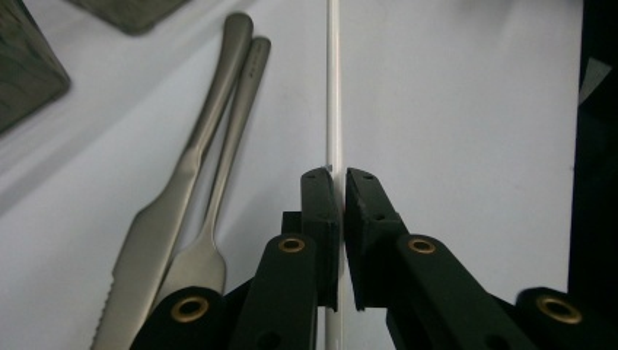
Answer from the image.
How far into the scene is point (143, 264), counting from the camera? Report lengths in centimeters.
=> Seen from the camera, point (143, 264) lies at a depth of 12.2 cm.
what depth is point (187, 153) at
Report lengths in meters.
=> Point (187, 153) has a depth from the camera of 0.149 m.
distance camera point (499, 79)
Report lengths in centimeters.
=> Point (499, 79) lies at roughly 22.0 cm from the camera.
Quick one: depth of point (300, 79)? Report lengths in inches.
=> Point (300, 79) appears at a camera distance of 7.5 in.
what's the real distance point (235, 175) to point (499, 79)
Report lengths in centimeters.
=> From point (235, 175) to point (499, 79) it is 19.4 cm.
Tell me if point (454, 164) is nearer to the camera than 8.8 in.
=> Yes.
